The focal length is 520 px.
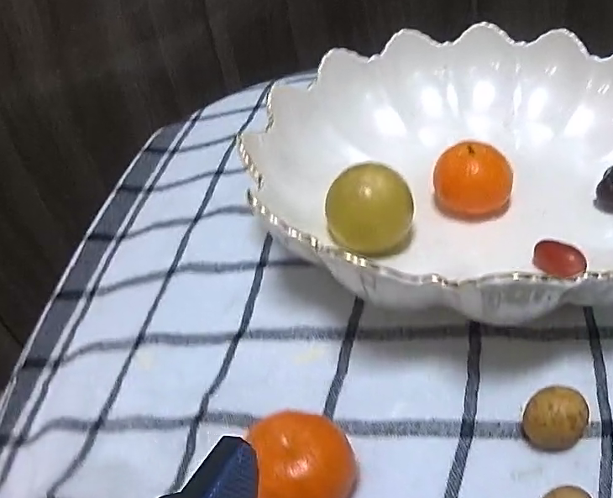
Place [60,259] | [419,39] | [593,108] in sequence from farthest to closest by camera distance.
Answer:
1. [60,259]
2. [419,39]
3. [593,108]

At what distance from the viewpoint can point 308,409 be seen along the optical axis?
226 mm

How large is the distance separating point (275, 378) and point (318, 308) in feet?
0.152

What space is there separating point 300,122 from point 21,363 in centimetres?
23.7

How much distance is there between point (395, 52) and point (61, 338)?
1.003ft

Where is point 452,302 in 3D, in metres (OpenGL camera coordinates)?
(0.057, -0.021, -0.195)

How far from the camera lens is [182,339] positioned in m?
0.275

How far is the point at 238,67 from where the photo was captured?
0.622 meters

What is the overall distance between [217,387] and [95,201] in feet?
1.445

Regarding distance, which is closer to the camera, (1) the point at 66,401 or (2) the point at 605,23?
(1) the point at 66,401

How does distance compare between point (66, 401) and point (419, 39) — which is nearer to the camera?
point (66, 401)

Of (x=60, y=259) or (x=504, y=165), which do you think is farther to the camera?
(x=60, y=259)

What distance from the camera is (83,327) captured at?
30.2 cm

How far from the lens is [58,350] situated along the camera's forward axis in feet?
0.952

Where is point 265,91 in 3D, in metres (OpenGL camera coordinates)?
(-0.046, 0.155, -0.497)

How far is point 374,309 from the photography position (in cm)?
26.2

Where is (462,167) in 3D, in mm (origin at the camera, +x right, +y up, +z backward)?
(84, 46, -274)

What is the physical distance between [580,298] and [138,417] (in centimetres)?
21.4

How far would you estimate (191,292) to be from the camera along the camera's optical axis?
300 millimetres

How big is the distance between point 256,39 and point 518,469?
1.909 feet

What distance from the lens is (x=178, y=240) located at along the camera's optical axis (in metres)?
0.340

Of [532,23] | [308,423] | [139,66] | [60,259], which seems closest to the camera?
[308,423]

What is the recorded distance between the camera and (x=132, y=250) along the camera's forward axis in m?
0.345
